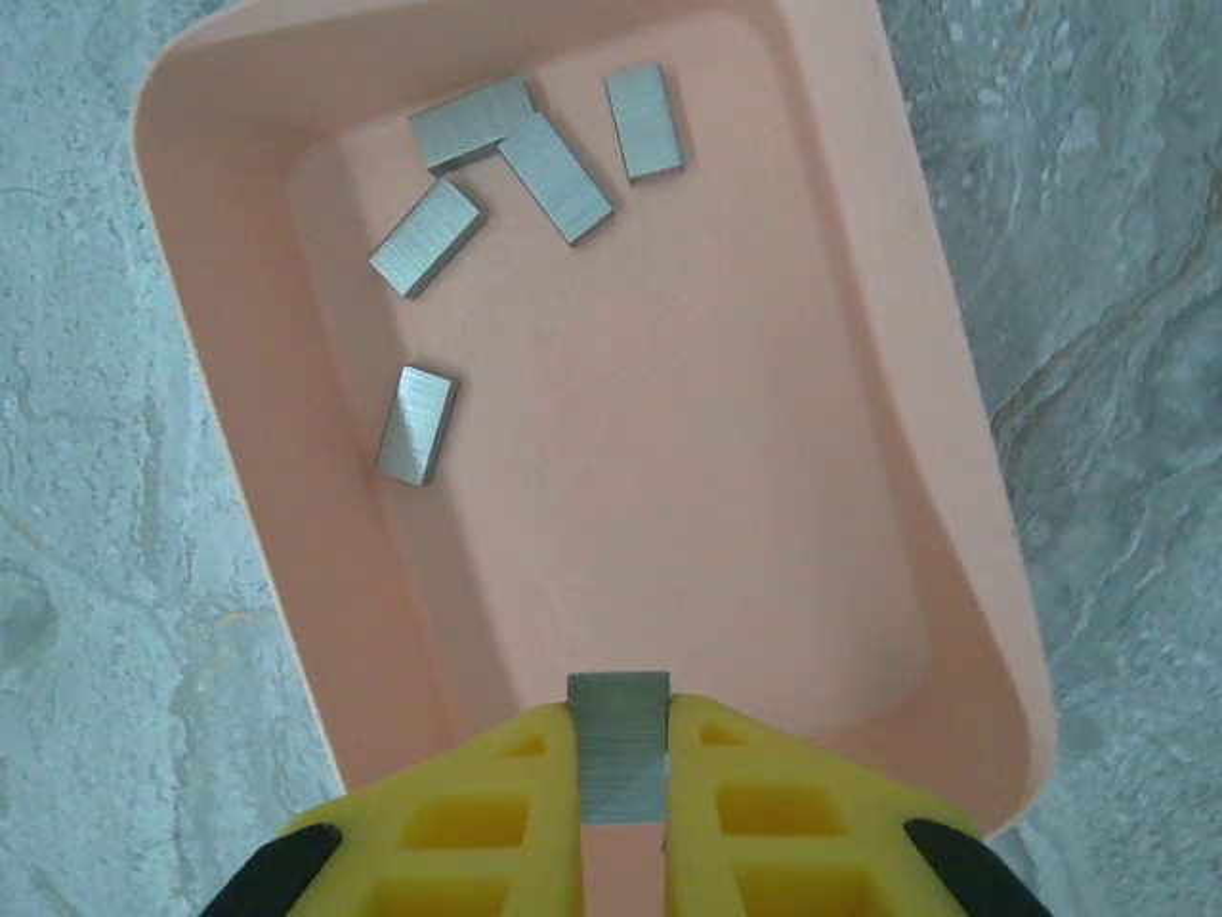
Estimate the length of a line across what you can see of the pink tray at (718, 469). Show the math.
Physical span ≈ 13.1 cm
Edges: (250, 508), (961, 330)
Span in pixels = √((961 − 250)² + (508 − 330)²) = 733 px
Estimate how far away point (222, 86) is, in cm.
14.0
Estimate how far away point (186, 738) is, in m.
0.190
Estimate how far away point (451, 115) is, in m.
0.164
